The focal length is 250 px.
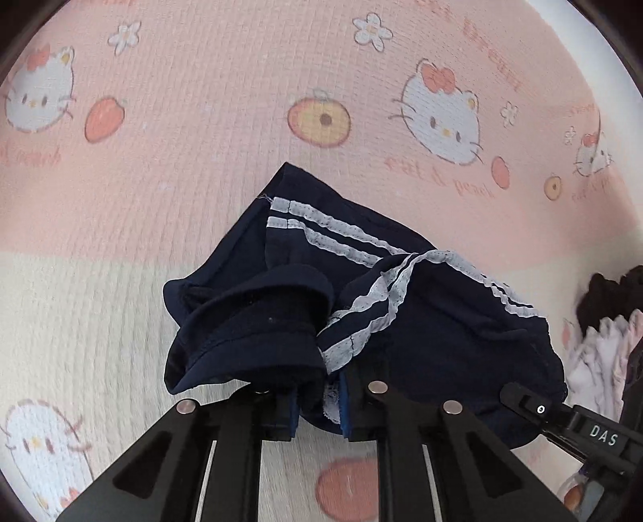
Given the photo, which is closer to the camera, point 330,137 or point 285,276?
point 285,276

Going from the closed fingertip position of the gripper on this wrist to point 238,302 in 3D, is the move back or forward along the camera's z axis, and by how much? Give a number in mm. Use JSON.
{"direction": "back", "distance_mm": 33}

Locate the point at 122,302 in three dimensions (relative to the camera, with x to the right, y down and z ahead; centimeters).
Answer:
(-12.7, 2.0, 12.2)

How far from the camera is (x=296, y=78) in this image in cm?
20.0

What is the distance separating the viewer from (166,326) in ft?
0.413

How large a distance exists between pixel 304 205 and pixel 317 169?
59 millimetres

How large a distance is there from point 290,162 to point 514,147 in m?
0.401

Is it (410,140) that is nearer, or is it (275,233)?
(275,233)

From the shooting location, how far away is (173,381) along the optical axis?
9.4 cm

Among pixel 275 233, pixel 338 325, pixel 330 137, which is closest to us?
pixel 338 325

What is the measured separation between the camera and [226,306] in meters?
0.096

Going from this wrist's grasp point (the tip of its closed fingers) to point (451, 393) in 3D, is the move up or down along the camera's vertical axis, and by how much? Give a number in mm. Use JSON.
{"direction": "down", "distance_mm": 46}

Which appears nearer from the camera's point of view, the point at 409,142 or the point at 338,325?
the point at 338,325

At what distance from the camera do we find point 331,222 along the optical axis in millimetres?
175

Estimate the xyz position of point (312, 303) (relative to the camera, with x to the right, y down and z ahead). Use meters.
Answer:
(-0.003, 0.014, 0.105)

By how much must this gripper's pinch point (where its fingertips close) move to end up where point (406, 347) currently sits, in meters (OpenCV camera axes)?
(0.056, 0.013, 0.013)

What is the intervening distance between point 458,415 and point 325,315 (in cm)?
6.9

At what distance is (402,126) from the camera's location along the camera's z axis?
0.796 ft

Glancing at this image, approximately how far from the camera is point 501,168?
12.15 inches

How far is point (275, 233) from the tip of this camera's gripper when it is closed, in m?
0.072

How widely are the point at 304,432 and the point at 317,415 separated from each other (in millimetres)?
28

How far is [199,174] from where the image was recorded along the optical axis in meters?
0.181

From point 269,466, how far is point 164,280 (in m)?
0.130

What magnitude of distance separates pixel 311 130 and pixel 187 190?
0.131 m

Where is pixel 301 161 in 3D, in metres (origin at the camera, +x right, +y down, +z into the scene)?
(-0.016, -0.101, 0.210)

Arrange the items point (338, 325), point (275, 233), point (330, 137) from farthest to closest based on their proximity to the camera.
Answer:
1. point (330, 137)
2. point (275, 233)
3. point (338, 325)

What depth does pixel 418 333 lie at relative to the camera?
0.488ft
